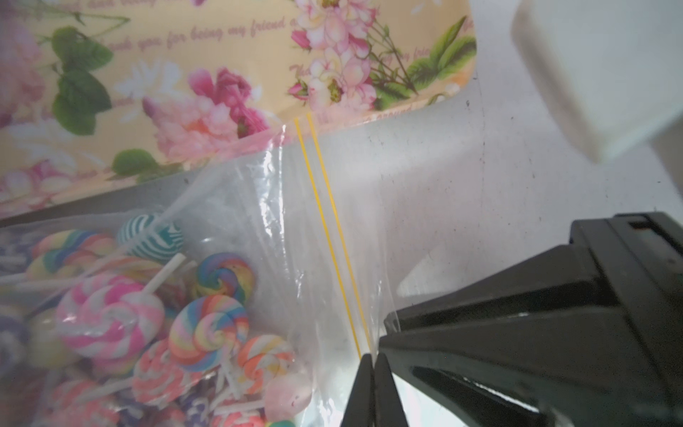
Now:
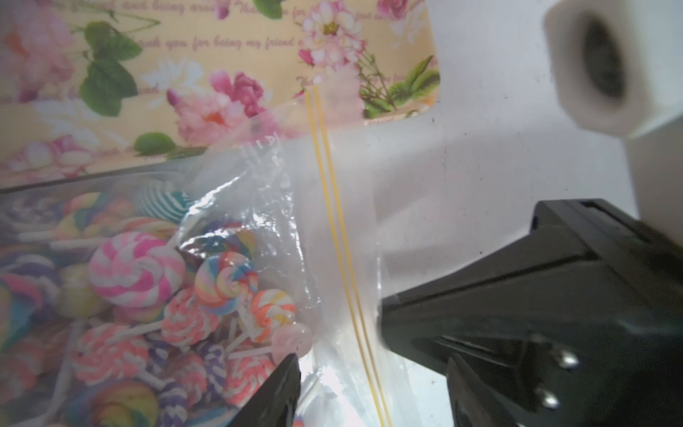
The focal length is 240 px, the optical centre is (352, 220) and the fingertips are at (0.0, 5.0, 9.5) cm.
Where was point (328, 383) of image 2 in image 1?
out of view
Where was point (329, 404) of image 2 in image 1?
out of view
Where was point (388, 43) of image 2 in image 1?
[407, 8]
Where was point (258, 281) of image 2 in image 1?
[249, 328]
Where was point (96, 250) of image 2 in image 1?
[64, 295]
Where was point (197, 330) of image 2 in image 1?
[176, 385]
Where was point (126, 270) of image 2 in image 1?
[95, 319]
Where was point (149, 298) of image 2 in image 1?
[119, 350]
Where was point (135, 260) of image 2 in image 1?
[105, 308]
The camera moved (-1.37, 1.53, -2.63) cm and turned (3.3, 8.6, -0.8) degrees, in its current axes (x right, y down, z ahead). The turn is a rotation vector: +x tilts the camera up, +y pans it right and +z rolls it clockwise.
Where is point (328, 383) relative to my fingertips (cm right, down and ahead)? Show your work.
Same point in image 1: out of view, so can't triangulate
Estimated depth: about 13.5 cm
Right of the camera: about -1.4 cm
Down from the camera: about 8.6 cm
Offset = (right, down, depth) - fingertips = (-1.4, 8.6, 13.5) - (0.0, 5.0, 9.5) = (-1.4, 3.6, 4.0) cm
Would closing now pinch that exact spot? no
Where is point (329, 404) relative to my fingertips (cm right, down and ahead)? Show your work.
Same point in image 1: out of view, so can't triangulate
Estimated depth: about 13.6 cm
Right of the camera: about -1.3 cm
Down from the camera: about 9.8 cm
Offset = (right, down, depth) - fingertips = (-1.3, 9.8, 13.6) - (0.0, 5.0, 9.5) = (-1.3, 4.8, 4.1) cm
Would closing now pinch that exact spot? no
